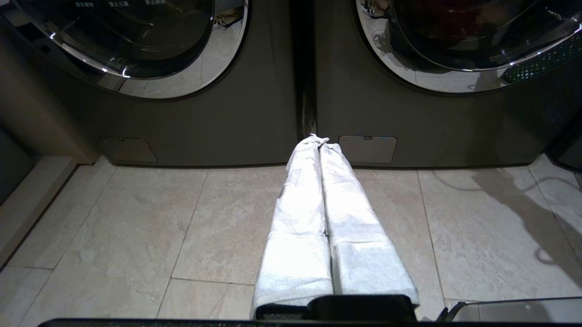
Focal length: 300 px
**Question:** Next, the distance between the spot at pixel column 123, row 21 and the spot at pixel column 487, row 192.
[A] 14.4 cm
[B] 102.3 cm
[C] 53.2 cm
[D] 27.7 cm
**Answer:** B

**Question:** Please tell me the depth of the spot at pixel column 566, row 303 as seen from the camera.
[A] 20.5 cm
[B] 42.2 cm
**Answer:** B

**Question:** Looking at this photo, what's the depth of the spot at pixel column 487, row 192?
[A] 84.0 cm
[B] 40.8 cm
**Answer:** A

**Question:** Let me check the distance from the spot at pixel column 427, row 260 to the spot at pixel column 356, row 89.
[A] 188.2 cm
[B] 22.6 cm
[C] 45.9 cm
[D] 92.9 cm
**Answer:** C

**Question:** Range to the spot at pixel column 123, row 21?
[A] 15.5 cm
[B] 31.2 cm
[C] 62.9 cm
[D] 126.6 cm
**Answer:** C

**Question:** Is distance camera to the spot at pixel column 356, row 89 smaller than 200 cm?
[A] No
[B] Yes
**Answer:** B

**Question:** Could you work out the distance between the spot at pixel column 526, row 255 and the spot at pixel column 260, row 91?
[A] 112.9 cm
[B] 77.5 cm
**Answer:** B

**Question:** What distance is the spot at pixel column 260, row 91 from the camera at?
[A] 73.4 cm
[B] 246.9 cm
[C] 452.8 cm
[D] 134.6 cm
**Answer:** A

